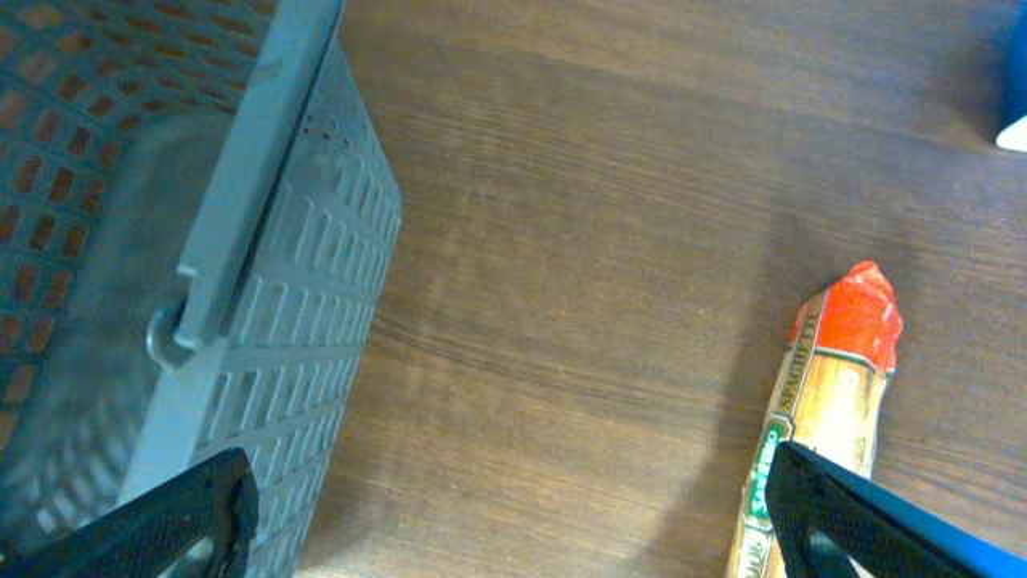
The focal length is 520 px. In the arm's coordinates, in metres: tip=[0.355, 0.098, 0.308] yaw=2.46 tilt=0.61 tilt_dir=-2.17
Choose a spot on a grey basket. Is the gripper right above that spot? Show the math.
Grey basket: pixel (201, 275)
Where the gripper would land: (536, 394)
Gap right in the image ~ -0.088 m
Gap up in the image ~ 0.043 m
Image right, in the arm's axes = (cos(yaw), sin(yaw)) = (cos(2.46), sin(2.46)) = (-0.777, 0.630)
Image up, in the arm's axes = (-sin(yaw), cos(yaw)) = (-0.630, -0.777)
Move = gap right * image right + gap up * image up = -0.088 * (-0.777, 0.630) + 0.043 * (-0.630, -0.777) = (0.041, -0.089) m
Target = tip + move = (0.355, 0.098) + (0.041, -0.089) = (0.396, 0.009) m
Length of the move = sqrt(0.041**2 + (-0.089)**2) = 0.098 m
Lined up (within 0.02 m)? 0.098 >= 0.02, so no
